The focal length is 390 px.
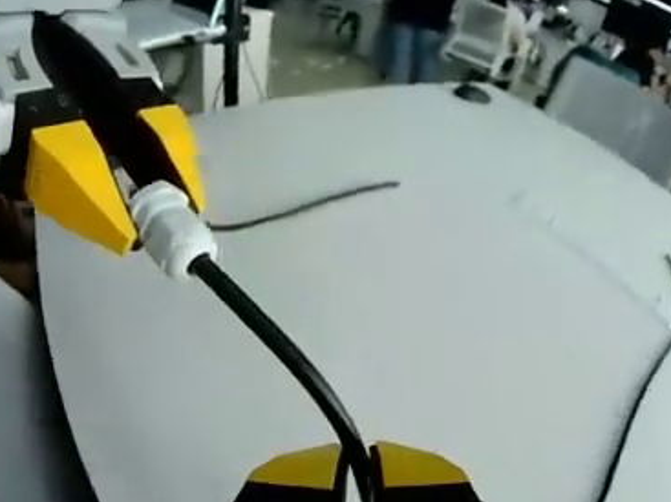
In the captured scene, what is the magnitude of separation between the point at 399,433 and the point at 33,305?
0.358 metres

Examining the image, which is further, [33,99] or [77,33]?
[77,33]

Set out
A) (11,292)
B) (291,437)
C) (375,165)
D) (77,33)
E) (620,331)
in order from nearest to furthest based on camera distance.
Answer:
(77,33)
(291,437)
(11,292)
(620,331)
(375,165)

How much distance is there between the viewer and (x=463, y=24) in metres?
2.494

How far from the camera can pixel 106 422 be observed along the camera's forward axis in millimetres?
221

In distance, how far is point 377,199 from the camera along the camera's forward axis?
0.469 meters

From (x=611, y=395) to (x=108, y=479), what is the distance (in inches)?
16.52

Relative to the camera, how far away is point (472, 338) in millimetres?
321

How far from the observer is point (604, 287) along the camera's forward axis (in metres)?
0.396

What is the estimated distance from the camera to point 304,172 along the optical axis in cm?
49.6

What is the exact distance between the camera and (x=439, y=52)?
8.912 feet

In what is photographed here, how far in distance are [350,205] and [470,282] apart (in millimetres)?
166

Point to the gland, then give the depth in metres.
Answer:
(169, 230), 0.102 metres

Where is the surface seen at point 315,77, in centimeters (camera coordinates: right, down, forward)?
(-18.3, -153.8, 318.8)

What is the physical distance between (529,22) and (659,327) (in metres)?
3.340

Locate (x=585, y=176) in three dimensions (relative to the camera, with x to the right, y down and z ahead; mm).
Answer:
(502, -154, 653)

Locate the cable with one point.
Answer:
[284,349]

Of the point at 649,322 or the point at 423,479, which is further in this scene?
the point at 649,322

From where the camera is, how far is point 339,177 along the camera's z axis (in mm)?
498
